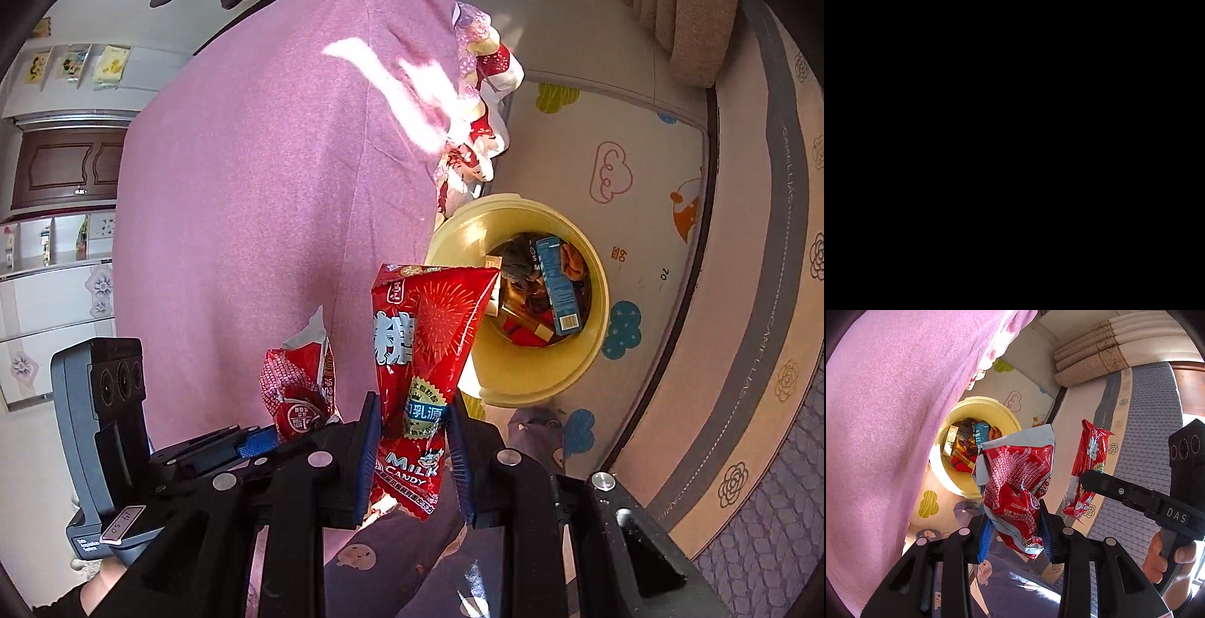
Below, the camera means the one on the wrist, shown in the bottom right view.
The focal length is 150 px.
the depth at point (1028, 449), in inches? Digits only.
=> 3.7
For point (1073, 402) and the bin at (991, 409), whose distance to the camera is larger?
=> point (1073, 402)
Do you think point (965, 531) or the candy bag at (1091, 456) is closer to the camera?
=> point (965, 531)
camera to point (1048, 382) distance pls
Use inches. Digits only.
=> 29.0
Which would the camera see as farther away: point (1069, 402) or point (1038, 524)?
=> point (1069, 402)
